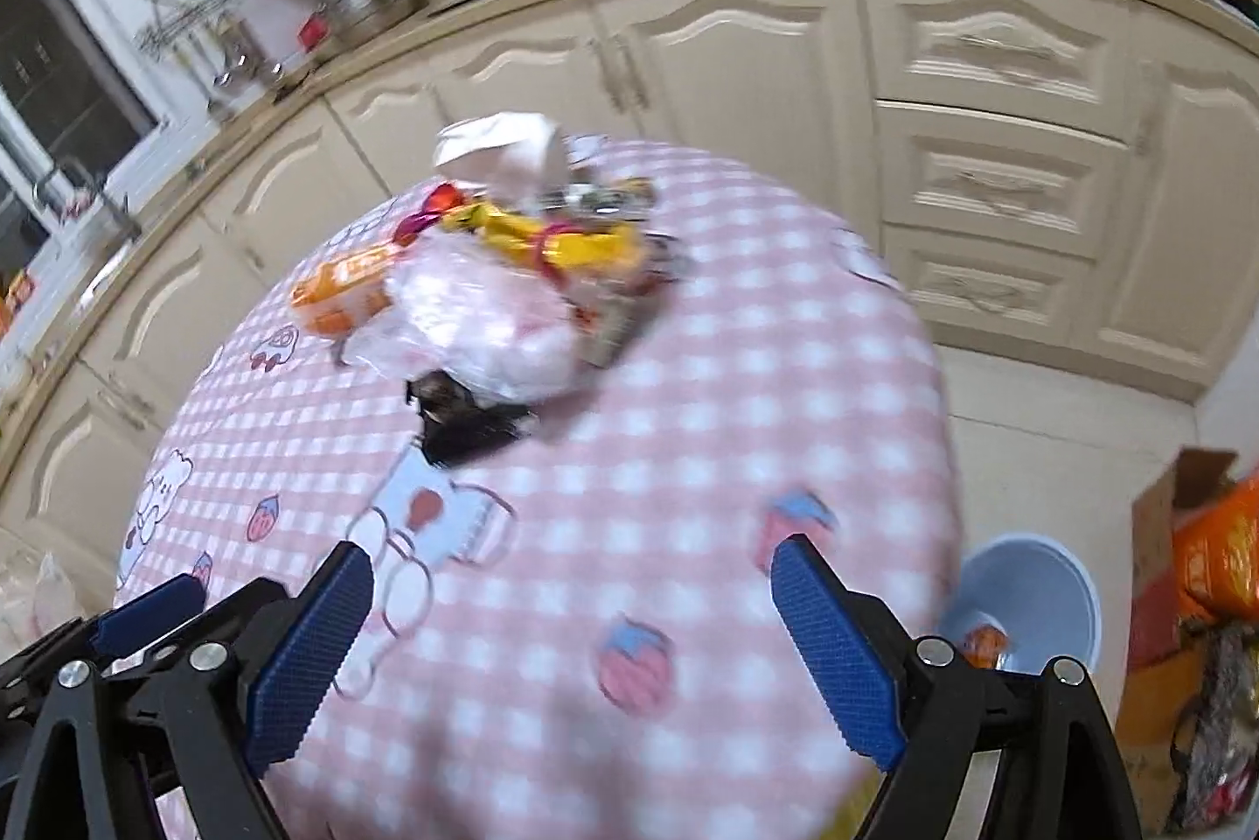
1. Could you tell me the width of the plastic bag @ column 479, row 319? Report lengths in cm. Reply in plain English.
For the plastic bag @ column 479, row 319, the width is 5.5 cm.
